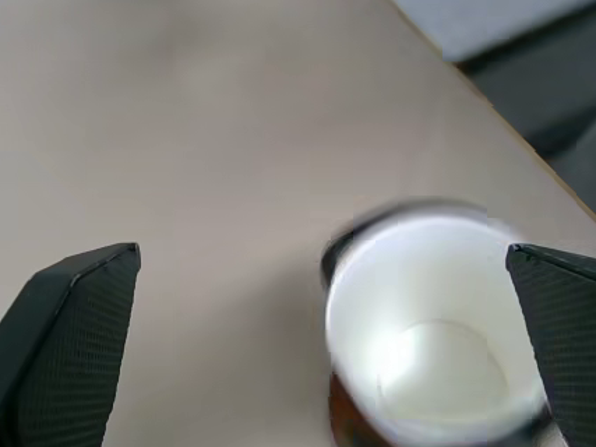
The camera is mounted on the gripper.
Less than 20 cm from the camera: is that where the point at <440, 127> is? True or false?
False.

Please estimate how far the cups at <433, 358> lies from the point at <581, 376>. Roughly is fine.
13 cm.

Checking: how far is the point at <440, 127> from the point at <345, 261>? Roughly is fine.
19 cm.

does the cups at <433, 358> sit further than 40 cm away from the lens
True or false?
False.

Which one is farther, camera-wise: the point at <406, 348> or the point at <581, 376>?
The point at <406, 348>.

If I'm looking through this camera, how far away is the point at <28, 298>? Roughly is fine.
7 cm.

